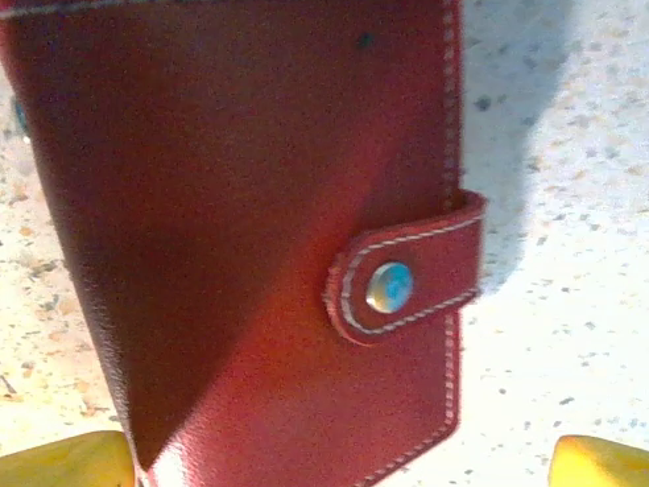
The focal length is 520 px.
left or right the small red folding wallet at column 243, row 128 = left
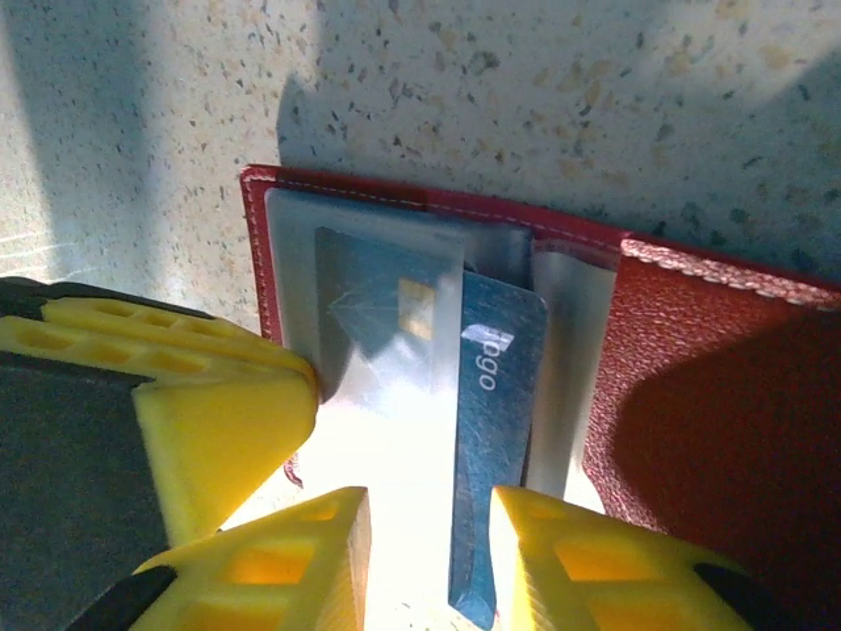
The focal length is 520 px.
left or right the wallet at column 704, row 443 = right
